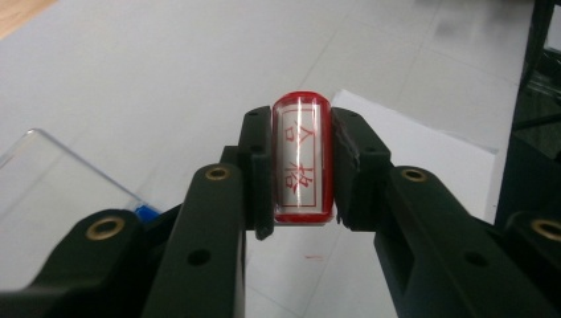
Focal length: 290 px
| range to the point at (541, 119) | 76 centimeters |
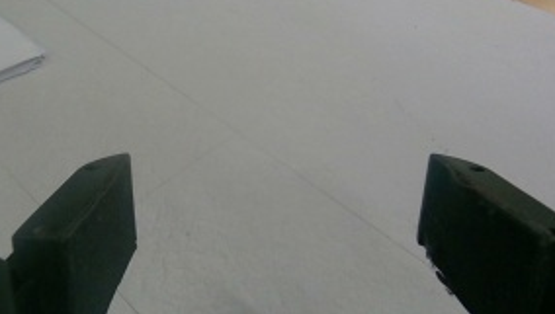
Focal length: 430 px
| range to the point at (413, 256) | 18 centimeters |
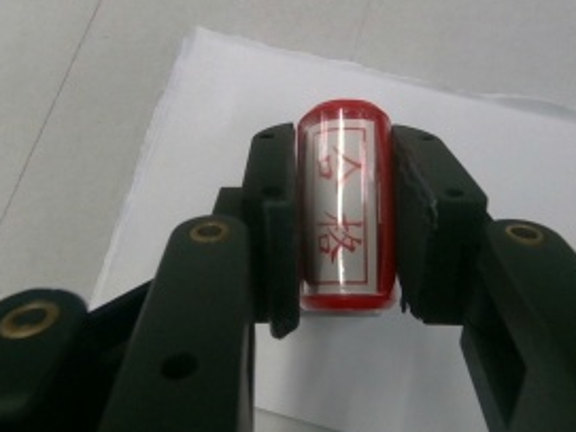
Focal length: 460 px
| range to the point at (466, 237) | 8 centimeters |
